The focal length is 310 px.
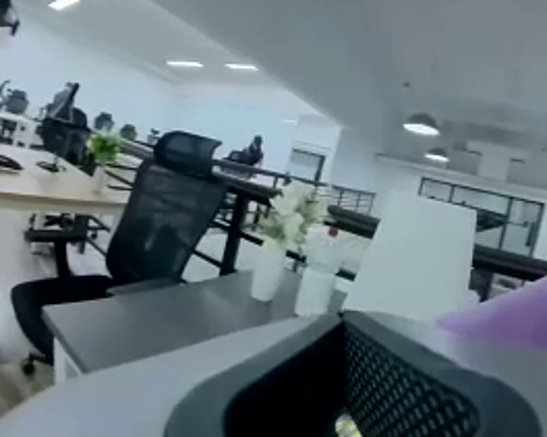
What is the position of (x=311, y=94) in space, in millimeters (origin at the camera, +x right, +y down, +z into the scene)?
(541, -1884, 4479)

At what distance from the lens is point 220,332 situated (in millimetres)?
692

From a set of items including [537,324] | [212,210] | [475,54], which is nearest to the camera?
[537,324]

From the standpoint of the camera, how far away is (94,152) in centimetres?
151.5

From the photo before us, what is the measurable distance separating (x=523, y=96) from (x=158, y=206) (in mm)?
5617

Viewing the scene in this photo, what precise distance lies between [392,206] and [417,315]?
13.6 centimetres

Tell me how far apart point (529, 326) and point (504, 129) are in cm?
715.4

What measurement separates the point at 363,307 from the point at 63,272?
137.4 cm

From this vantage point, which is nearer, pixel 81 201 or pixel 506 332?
pixel 506 332

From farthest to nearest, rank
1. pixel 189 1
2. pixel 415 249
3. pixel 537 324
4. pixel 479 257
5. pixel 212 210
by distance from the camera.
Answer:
pixel 189 1 > pixel 212 210 > pixel 479 257 > pixel 415 249 > pixel 537 324

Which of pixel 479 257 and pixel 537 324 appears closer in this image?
pixel 537 324

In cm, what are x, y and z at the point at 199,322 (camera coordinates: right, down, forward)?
(-16.5, 23.1, 71.3)

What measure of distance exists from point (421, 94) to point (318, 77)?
7.832 ft

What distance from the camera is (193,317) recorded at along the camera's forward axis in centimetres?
72.7

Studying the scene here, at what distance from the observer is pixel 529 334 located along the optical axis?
0.163 metres

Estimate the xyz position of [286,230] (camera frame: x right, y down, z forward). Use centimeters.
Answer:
(3.3, 3.2, 79.6)

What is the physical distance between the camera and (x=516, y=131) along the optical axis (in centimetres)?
512.9

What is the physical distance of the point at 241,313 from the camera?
795 millimetres

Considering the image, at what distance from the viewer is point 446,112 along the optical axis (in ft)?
18.310

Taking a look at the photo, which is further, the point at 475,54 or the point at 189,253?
the point at 475,54

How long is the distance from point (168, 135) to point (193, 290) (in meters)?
0.808

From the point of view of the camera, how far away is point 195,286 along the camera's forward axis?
885mm

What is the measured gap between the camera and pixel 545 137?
4846 millimetres
